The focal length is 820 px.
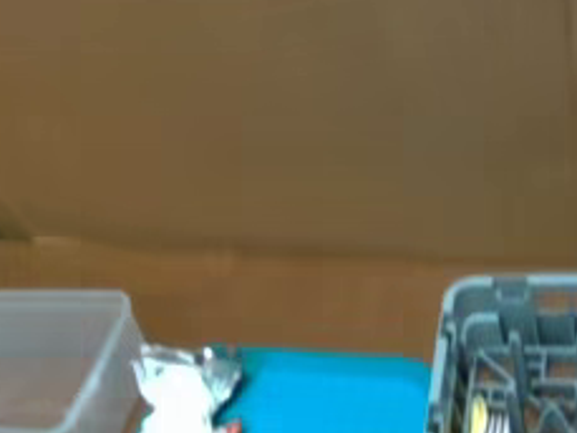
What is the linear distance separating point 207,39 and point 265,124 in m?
0.11

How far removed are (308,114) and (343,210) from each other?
13.0 centimetres

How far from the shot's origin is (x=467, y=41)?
0.72 metres

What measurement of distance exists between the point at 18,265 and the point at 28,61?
13.35 inches

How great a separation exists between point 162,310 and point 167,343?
58 mm

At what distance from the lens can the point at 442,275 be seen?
2.930 ft

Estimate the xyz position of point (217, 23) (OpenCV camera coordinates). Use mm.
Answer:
(-70, -188, 804)

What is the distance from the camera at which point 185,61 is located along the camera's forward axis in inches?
33.58

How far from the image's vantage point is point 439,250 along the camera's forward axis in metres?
0.91

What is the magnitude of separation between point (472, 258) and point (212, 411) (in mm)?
325

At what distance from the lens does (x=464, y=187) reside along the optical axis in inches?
32.82

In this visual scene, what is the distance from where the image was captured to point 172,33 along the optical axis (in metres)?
0.84

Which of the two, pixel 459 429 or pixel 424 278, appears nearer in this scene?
pixel 459 429

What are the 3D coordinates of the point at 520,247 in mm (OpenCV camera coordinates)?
(239, 33, 864)

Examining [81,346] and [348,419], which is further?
[81,346]

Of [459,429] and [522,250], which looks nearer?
[459,429]

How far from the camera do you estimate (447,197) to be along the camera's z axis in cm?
85.3

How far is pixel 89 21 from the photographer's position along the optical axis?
0.87 m

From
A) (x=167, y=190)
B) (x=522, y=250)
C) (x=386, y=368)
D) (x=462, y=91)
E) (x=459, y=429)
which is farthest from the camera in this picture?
(x=167, y=190)

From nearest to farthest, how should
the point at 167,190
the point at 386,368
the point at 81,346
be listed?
1. the point at 386,368
2. the point at 81,346
3. the point at 167,190

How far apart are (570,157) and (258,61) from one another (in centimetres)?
30.8

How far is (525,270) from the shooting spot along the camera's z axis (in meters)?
0.87

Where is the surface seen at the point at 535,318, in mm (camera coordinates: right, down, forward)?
(215, 90, 730)
